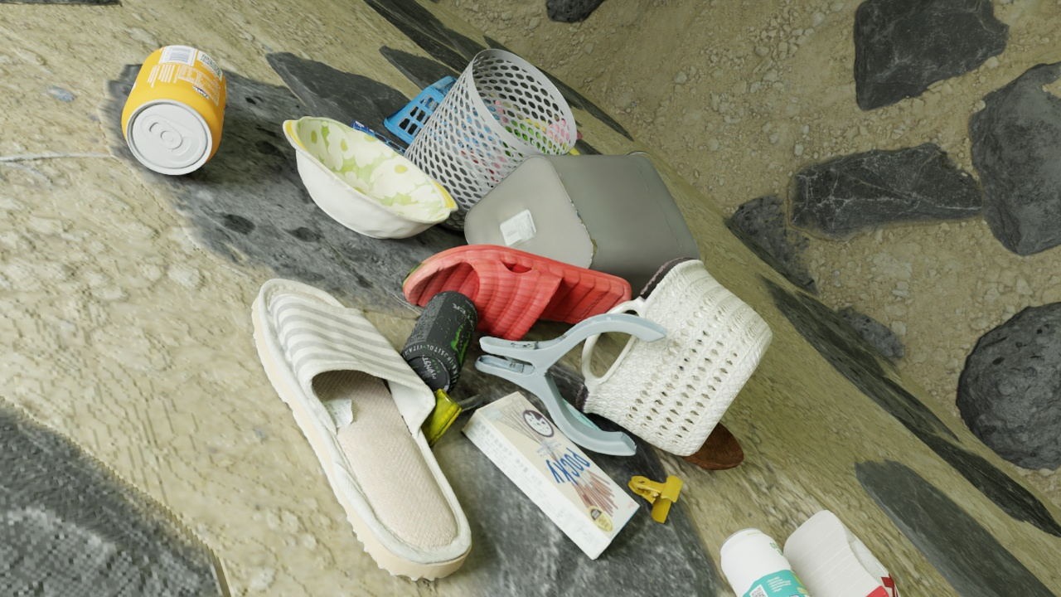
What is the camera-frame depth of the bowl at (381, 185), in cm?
84.7
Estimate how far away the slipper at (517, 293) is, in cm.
77.2
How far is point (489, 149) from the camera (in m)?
1.260
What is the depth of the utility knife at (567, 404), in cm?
76.5
